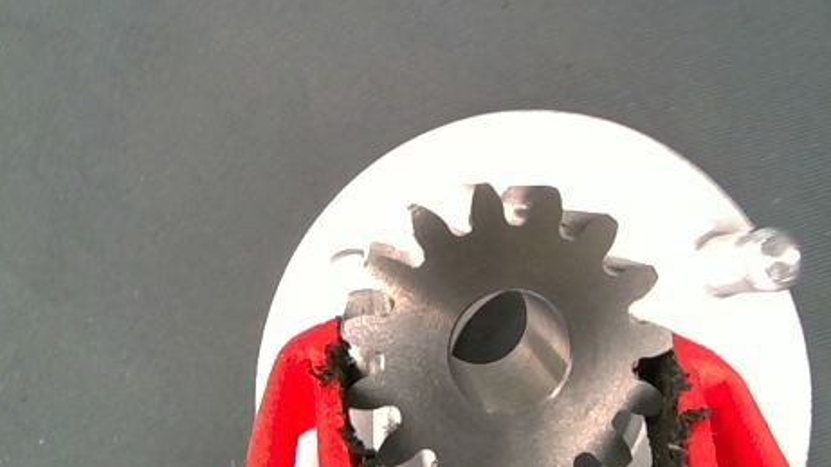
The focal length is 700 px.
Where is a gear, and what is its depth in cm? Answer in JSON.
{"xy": [541, 413], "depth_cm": 8.5}
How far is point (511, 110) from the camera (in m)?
0.185
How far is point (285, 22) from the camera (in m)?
0.181
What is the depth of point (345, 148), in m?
0.177
